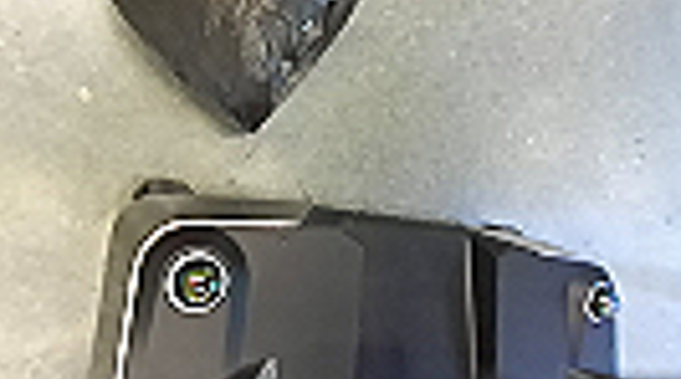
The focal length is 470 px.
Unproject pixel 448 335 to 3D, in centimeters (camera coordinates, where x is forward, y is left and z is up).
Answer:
(58.8, -13.4, -18.3)

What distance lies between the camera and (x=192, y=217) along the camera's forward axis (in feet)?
1.46

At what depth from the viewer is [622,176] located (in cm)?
113.2

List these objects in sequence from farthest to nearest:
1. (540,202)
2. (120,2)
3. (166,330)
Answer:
(540,202), (120,2), (166,330)

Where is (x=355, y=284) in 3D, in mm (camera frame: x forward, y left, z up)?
(499, -16, -101)

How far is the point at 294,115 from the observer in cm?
75.6

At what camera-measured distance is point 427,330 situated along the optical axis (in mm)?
576

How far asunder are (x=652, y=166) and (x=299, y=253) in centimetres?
110.0

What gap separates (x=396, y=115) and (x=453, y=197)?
7.99 inches

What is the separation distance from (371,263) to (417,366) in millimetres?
134

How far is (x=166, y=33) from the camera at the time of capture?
0.56 meters

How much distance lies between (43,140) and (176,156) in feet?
0.56

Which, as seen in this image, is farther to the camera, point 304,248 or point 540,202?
point 540,202

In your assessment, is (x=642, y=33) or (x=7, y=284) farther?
(x=642, y=33)

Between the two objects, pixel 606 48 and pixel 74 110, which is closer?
pixel 74 110

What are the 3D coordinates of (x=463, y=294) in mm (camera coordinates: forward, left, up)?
(611, -160, -137)

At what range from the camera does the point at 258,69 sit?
54.1 cm

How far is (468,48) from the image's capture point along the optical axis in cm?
91.7

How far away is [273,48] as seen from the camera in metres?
0.53

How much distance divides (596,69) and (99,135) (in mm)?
1054

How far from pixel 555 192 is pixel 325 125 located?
57.9cm

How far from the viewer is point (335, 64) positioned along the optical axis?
2.577ft

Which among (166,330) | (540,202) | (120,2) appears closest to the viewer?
(166,330)
